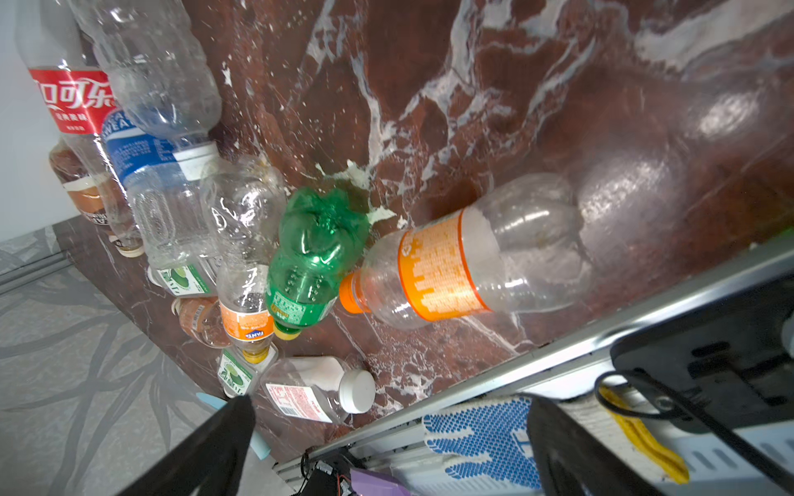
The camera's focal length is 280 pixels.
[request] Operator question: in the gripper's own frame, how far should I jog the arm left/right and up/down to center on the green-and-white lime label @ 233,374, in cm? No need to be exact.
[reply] left: 22 cm, down: 24 cm
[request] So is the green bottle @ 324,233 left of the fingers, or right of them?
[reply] left
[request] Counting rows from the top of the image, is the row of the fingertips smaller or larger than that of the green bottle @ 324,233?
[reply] larger
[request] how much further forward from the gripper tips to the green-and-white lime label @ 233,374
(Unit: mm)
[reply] 225 mm
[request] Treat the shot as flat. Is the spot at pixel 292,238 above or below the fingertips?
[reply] above
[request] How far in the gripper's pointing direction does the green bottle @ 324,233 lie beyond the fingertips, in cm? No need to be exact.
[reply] 11 cm
